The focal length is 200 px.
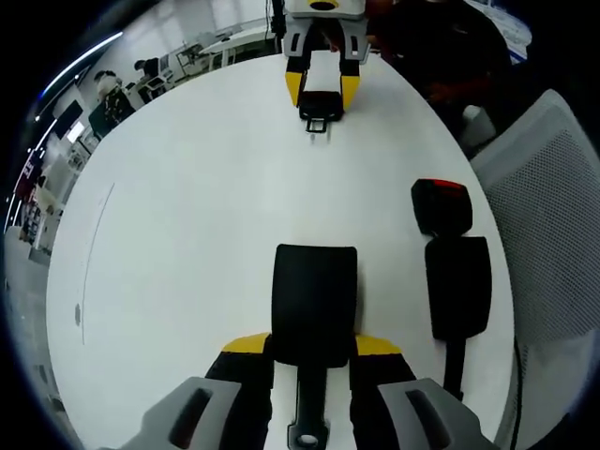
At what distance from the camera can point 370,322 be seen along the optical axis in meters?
0.130

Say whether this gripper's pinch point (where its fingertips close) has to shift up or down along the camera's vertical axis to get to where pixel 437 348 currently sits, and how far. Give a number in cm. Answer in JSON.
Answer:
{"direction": "down", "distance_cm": 3.0}

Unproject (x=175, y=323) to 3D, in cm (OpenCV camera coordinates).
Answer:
(-11.6, 7.6, 13.6)

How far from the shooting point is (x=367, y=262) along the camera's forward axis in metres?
0.147

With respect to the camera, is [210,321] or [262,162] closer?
[210,321]

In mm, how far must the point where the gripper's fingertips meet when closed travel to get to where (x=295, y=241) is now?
70

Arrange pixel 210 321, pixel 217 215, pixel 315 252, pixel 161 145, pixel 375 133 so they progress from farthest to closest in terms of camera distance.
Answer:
pixel 161 145
pixel 375 133
pixel 217 215
pixel 210 321
pixel 315 252

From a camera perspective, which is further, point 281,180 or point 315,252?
point 281,180

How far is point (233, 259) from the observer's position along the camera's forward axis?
0.155 metres

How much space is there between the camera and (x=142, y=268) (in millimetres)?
157

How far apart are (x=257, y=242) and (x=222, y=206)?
5.4 cm

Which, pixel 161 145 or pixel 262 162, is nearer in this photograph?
pixel 262 162

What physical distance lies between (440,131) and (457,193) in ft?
0.481

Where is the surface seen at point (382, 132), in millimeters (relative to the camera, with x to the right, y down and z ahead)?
(90, -125, 200)

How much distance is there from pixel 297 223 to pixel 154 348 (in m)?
0.187

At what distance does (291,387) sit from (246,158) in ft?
0.714

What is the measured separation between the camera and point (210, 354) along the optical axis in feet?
0.414

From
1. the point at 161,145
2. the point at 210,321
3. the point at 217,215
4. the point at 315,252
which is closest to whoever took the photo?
the point at 315,252

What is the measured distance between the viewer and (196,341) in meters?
0.130

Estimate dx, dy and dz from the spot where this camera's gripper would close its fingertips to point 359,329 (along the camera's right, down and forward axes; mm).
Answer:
(34, 8, 13)

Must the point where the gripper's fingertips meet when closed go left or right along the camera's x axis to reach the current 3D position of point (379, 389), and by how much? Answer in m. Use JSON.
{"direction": "right", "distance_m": 0.022}

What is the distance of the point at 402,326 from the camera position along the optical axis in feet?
0.415

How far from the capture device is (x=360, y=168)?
0.180 metres

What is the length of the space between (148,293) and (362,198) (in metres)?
0.228

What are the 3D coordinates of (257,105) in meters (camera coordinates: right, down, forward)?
(-0.073, -0.194, 0.238)

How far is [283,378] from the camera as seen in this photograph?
0.118 m

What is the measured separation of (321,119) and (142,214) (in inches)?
9.75
